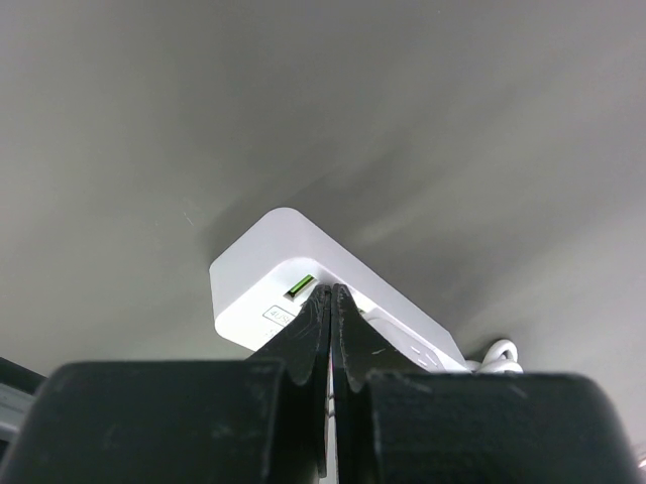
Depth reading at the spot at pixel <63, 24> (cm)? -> It's about 10.2 centimetres away.
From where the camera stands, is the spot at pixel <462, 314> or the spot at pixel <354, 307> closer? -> The spot at pixel <354, 307> sits closer.
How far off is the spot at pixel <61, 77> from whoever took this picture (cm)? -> Close to 10.9 centimetres.
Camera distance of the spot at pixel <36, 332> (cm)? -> Roughly 16.2 centimetres from the viewpoint.
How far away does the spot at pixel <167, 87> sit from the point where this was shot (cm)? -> Close to 11.8 centimetres.
